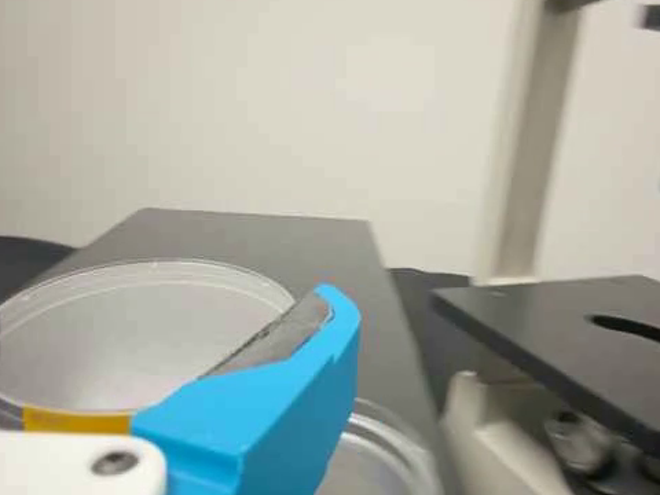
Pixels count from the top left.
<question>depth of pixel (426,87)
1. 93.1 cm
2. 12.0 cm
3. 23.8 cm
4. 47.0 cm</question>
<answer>1.</answer>
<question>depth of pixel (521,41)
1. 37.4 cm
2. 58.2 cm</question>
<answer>1.</answer>
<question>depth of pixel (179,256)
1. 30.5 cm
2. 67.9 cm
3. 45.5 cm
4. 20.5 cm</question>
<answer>3.</answer>
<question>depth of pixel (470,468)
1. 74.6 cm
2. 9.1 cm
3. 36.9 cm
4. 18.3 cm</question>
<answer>3.</answer>
